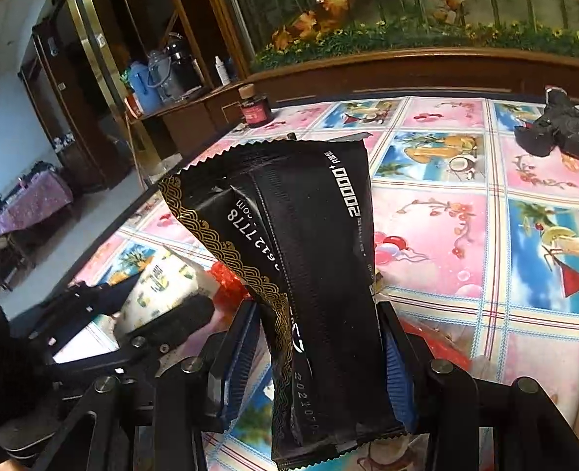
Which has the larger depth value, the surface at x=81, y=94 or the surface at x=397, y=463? the surface at x=81, y=94
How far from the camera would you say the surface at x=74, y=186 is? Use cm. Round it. 331 cm
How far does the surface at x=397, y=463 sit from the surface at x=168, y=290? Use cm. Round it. 16 cm
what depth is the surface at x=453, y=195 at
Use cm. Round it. 26 cm
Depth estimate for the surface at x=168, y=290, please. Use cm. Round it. 15 cm
